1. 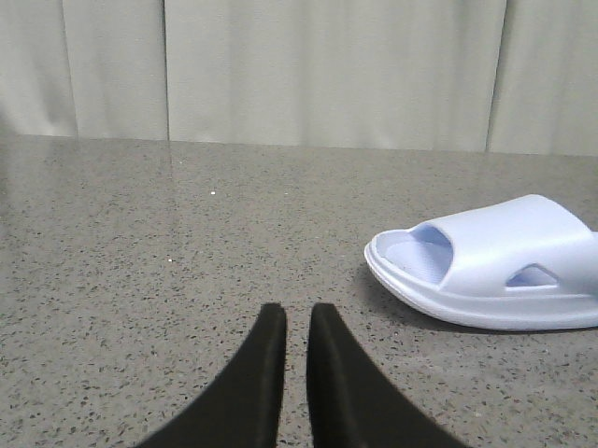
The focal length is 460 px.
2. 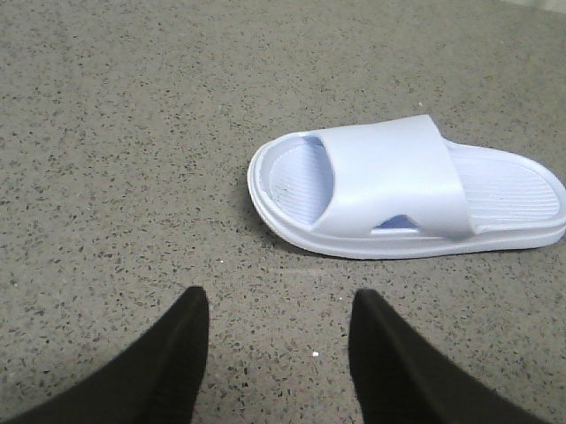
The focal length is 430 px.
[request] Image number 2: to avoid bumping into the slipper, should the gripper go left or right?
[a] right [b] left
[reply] b
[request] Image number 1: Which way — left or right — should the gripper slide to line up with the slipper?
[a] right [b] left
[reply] a
